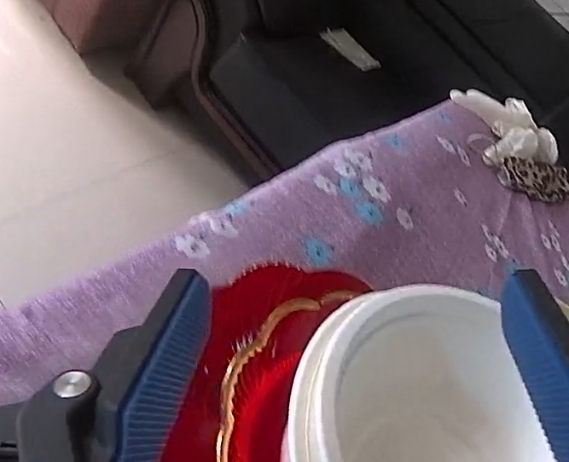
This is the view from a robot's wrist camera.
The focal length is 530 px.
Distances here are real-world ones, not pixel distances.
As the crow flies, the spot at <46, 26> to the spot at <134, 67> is 0.32 m.
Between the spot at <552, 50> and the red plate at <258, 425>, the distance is 1.60 m.
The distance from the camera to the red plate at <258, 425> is 0.18 m.
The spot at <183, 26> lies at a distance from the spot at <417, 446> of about 1.34 m.
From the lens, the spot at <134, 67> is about 1.50 m away.
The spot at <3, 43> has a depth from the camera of 1.29 m.
